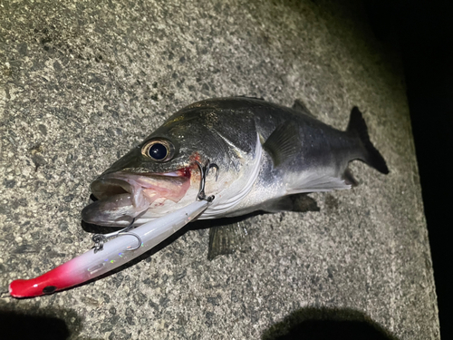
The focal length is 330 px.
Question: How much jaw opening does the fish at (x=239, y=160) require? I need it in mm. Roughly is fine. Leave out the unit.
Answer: 84

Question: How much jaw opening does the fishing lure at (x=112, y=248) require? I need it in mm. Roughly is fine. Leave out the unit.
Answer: 19

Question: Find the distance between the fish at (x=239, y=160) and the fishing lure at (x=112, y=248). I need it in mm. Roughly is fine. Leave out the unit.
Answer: 101

